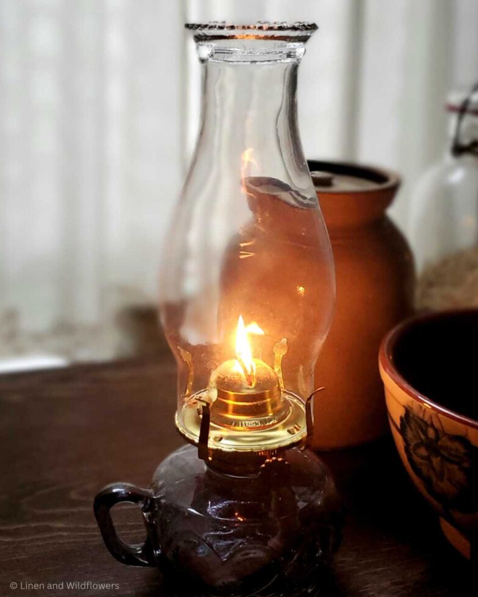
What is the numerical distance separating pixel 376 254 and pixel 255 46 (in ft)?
0.54

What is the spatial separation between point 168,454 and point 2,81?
1.67 ft

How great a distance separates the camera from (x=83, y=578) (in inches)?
15.3

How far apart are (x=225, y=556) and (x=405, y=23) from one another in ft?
2.50

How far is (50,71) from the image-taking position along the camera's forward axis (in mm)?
836

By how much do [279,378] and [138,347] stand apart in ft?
1.96

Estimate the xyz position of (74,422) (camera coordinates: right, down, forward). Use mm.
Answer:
(-118, 89, 547)

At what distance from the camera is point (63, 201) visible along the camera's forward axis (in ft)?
2.89

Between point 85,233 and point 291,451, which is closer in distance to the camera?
point 291,451

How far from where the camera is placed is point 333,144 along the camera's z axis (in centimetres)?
96

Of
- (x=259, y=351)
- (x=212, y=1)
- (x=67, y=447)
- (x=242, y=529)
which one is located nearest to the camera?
(x=242, y=529)

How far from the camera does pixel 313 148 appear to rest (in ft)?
3.13

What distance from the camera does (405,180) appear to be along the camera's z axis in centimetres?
102

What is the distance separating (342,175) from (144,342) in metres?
0.52

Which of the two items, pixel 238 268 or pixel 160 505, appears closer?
pixel 160 505

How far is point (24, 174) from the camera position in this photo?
34.0 inches

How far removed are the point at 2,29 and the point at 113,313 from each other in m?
0.35

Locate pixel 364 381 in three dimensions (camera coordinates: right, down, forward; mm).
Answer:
(81, 53, 490)

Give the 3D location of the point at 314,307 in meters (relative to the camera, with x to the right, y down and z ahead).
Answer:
(0.04, 0.00, 0.42)

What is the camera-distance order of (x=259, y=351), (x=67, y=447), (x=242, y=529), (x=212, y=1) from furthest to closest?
(x=212, y=1) > (x=67, y=447) > (x=259, y=351) > (x=242, y=529)

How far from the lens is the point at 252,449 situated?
354 millimetres

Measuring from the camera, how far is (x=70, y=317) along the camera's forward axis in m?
0.94
